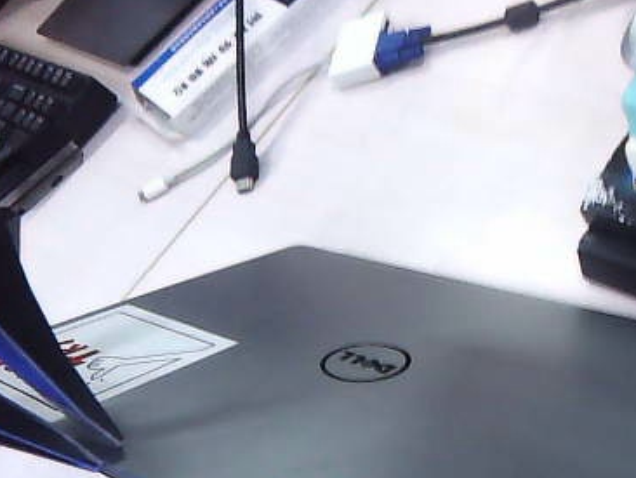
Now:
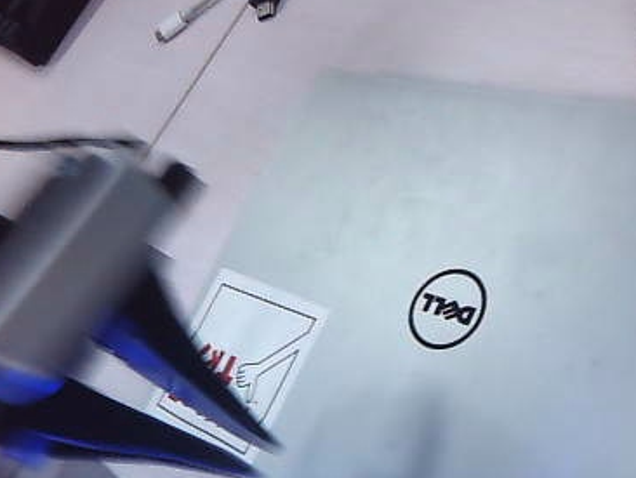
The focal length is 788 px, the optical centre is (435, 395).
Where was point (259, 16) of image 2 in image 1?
[238, 189]
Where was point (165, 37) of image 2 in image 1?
[148, 197]
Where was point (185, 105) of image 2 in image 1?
[161, 261]
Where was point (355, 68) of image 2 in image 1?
[324, 245]
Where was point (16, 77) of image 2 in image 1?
out of view
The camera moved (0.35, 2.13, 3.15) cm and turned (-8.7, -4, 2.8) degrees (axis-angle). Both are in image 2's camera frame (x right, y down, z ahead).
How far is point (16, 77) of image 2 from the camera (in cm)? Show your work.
In image 1: out of view, so can't triangulate
Estimated depth: about 68.3 cm
